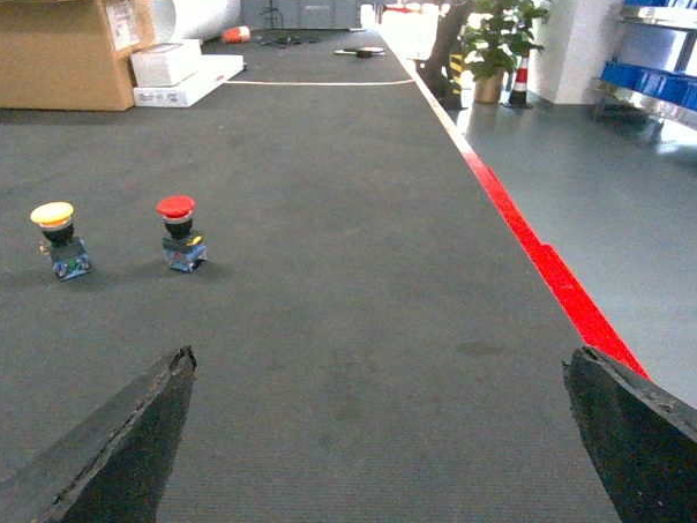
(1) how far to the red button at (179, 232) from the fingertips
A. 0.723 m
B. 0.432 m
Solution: B.
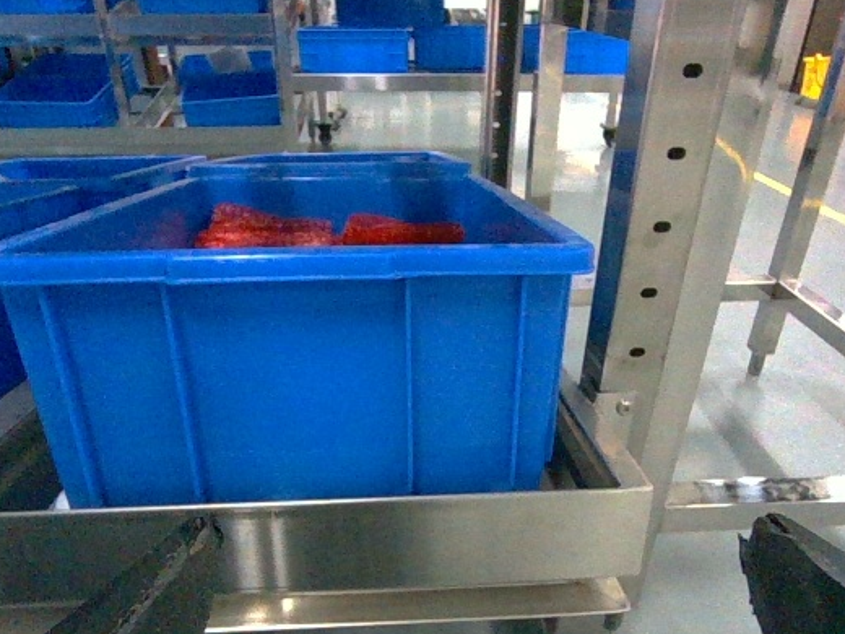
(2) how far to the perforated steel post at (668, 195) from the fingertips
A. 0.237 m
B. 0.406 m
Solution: B.
